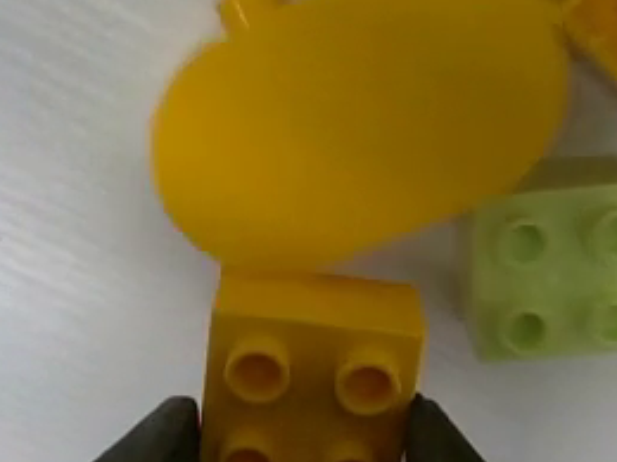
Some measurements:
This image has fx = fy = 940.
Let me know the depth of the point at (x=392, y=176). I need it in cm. 14.0 centimetres.
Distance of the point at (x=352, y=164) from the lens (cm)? 13.9 centimetres.
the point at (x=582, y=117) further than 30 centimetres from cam No.
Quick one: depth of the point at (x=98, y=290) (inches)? 7.1 inches.
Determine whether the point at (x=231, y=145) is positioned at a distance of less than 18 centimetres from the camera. Yes.
